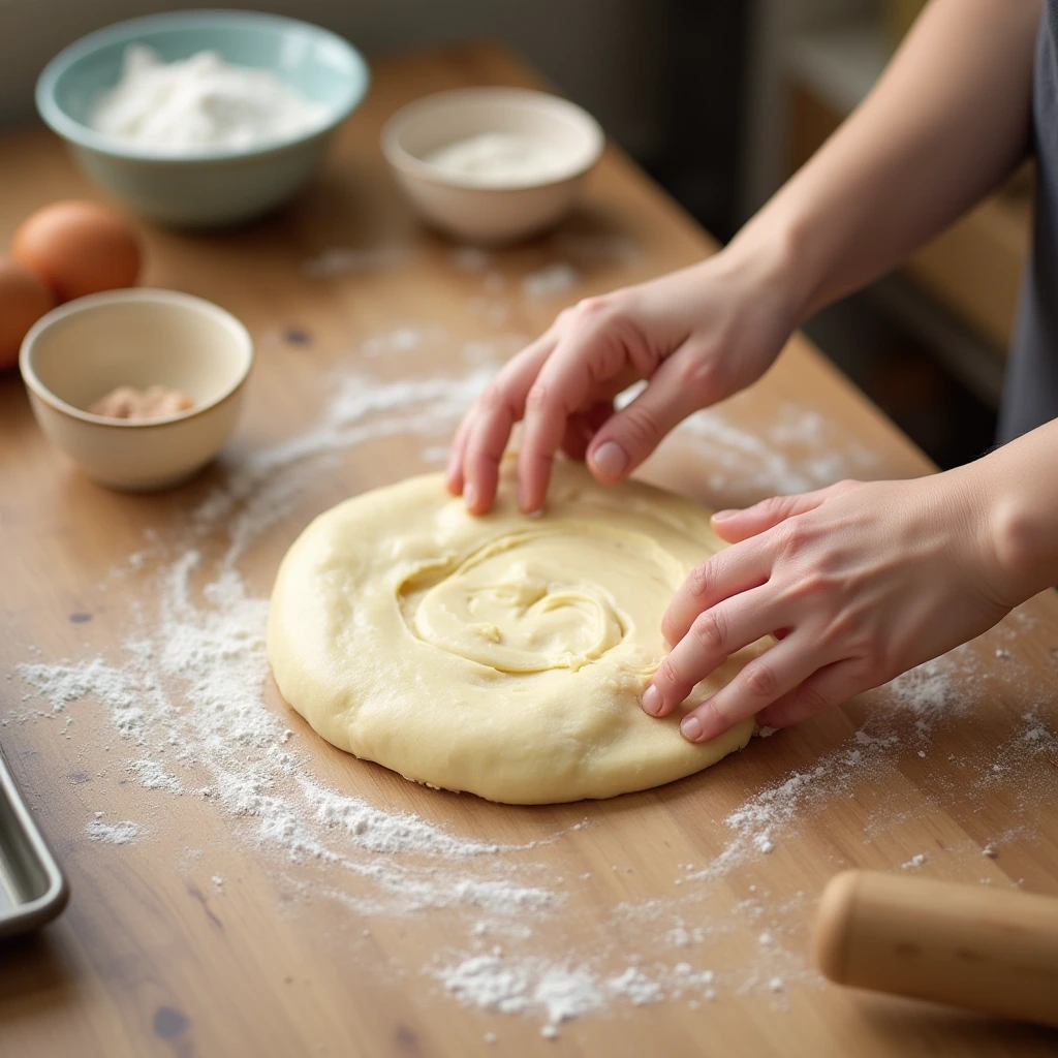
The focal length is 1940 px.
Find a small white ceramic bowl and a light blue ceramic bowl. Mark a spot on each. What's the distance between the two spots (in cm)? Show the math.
Small white ceramic bowl: at (139, 362), depth ≈ 93.5 cm
Light blue ceramic bowl: at (212, 169), depth ≈ 101.1 cm
Offset in the image plane ≈ 10.9 cm
Depth offset = 101.1 - 93.5 = 7.6 cm
Total distance = √(offset in the image plane² + depth offset²) = √(10.9² + 7.6²) = 13.3 cm
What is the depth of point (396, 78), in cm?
120.1
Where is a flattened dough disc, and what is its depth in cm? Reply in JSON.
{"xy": [496, 638], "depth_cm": 80.5}
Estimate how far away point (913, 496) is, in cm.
75.6
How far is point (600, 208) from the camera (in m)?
1.105
